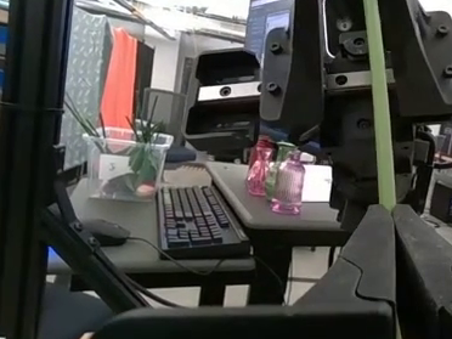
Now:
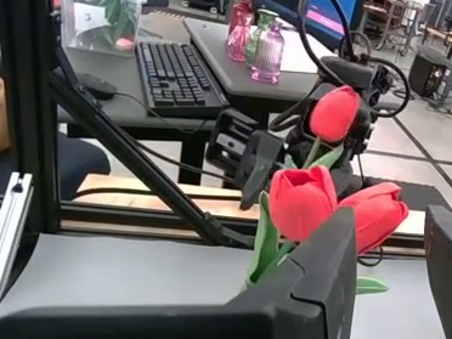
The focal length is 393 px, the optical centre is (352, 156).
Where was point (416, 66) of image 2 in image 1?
[436, 193]
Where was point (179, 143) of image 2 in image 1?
[196, 290]
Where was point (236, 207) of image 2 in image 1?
out of view
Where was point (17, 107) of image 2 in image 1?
[2, 247]
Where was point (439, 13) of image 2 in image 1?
[450, 143]
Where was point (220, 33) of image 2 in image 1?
[241, 173]
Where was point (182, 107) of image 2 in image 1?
[198, 247]
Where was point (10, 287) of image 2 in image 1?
out of view
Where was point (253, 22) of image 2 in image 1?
[272, 156]
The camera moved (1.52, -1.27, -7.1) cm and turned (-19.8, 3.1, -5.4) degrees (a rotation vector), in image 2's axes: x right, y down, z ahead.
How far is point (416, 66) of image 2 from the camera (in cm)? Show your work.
In image 1: (436, 193)
Lens distortion: small
With the camera's turn undone = (436, 193) rotated by (19.8, -3.1, 5.4) degrees = (418, 62)
Parallax in y = 62 - 66 = -4 px, too small to triangulate
Depth by eye ≈ 492.6 cm
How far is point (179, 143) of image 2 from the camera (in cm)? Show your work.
In image 1: (196, 290)
Lens distortion: small
With the camera's turn undone = (196, 290) rotated by (19.8, -3.1, 5.4) degrees = (174, 135)
Parallax in y = 135 - 143 = -8 px, too small to triangulate
Depth by eye ≈ 81.0 cm
